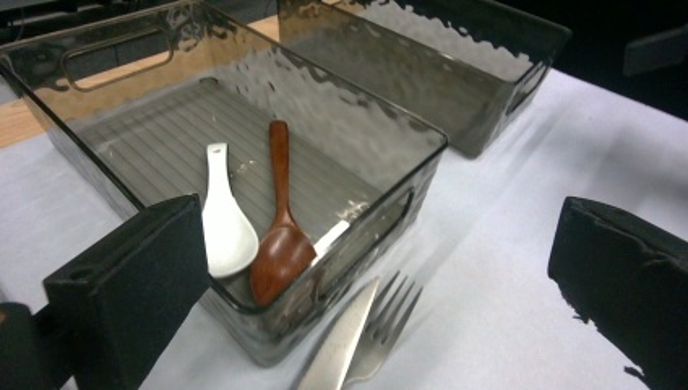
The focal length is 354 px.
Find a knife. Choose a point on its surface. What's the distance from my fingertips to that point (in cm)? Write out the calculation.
Where the fingertips would meet: pixel (374, 219), depth ≈ 11.4 cm
Knife: pixel (336, 342), depth ≈ 18.8 cm
Forward = object depth − fingertip depth = 18.8 − 11.4 = 7.4 cm
Right of the fingertips ≈ -1.4 cm
Down from the fingertips ≈ 7.1 cm
Total distance = √(forward² + right² + down²) = √(7.4² + (-1.4)² + 7.1²) = 10.4 cm
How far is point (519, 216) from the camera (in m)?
0.28
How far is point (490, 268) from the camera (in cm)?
24.2
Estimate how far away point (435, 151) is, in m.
0.20
